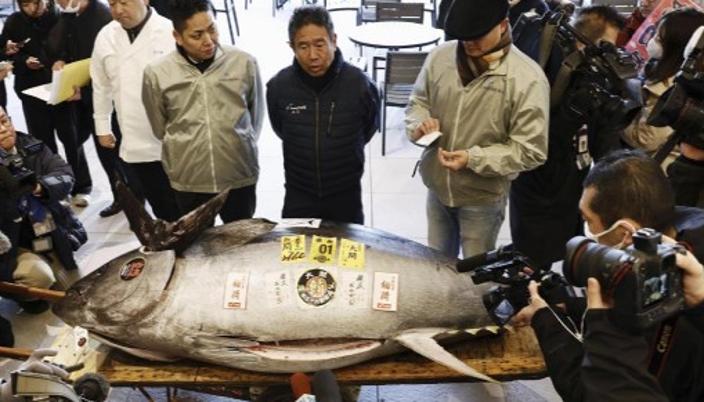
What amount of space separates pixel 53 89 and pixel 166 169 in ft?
3.33

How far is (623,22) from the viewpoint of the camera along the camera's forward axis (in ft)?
10.9

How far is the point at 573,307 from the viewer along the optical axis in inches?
82.3

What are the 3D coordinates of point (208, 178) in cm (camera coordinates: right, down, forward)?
(-68, -10, 313)

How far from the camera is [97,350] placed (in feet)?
8.33

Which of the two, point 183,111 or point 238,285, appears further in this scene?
point 183,111

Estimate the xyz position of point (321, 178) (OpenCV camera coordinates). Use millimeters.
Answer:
(-139, -101, 3039)

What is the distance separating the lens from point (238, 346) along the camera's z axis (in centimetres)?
239

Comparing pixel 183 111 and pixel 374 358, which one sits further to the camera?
pixel 183 111

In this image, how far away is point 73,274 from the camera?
3572 mm

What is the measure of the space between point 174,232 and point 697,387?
1.81m

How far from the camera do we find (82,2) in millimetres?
3833

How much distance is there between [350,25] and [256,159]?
551 centimetres

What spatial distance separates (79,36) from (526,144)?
2668 mm

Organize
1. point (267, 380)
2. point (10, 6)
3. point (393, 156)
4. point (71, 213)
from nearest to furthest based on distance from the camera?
point (267, 380), point (71, 213), point (393, 156), point (10, 6)

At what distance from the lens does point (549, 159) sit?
3.00 meters

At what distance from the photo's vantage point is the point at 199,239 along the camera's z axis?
267 cm

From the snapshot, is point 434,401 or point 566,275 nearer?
point 566,275

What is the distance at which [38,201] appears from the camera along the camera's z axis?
326cm

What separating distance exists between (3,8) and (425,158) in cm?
640

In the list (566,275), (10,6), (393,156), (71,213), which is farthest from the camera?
(10,6)

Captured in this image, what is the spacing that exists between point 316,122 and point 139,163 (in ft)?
3.81

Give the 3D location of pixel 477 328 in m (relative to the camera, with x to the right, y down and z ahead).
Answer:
(0.47, 0.48, 2.51)
